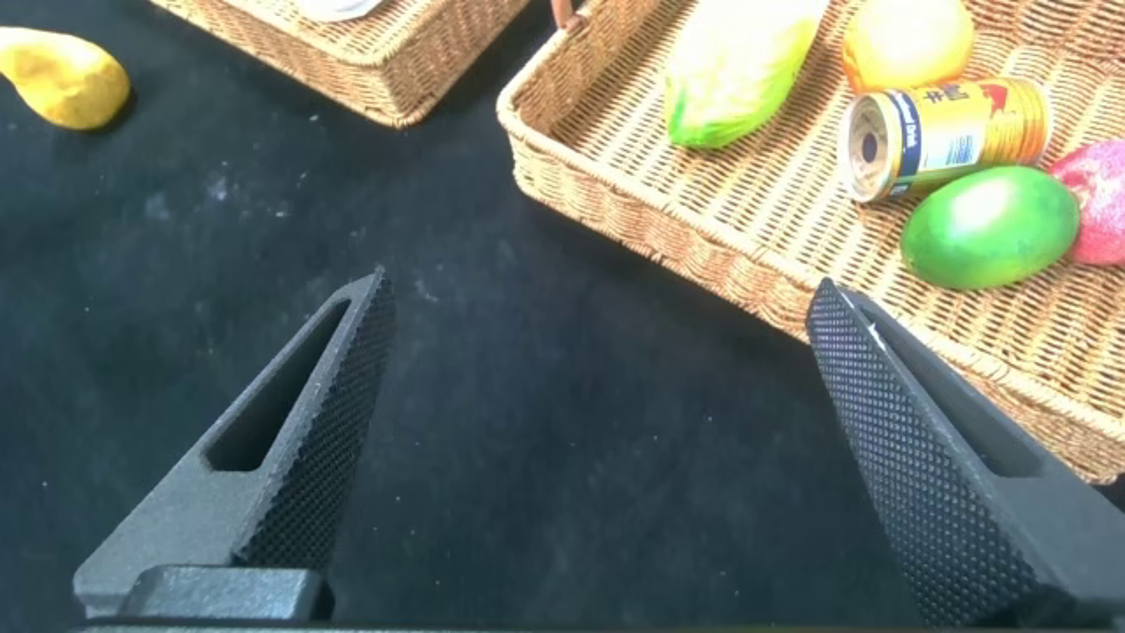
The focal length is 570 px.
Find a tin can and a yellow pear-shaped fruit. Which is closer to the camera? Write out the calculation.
Tin can: pixel (923, 134), depth ≈ 32.0 cm
Yellow pear-shaped fruit: pixel (67, 78), depth ≈ 44.6 cm
Compare the depths: 32.0 < 44.6
Closer to the camera: tin can
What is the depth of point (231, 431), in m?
0.084
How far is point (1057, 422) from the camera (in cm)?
26.8
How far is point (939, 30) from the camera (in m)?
0.348
